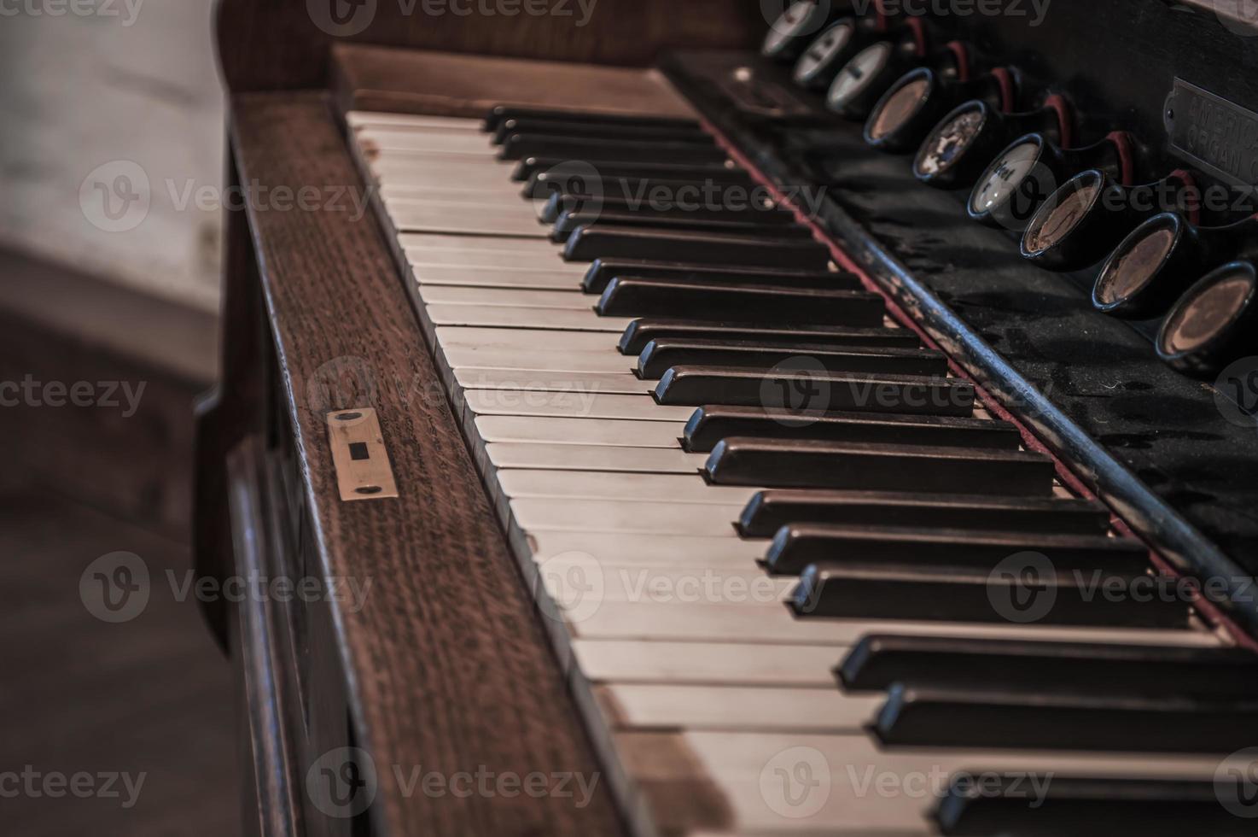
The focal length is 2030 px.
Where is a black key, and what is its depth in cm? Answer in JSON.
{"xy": [979, 597], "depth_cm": 45.4}
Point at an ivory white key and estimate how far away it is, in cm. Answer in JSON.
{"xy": [815, 632], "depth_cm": 44.1}
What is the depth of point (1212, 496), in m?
0.476
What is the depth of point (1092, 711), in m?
0.417
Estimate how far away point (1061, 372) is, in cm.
53.7
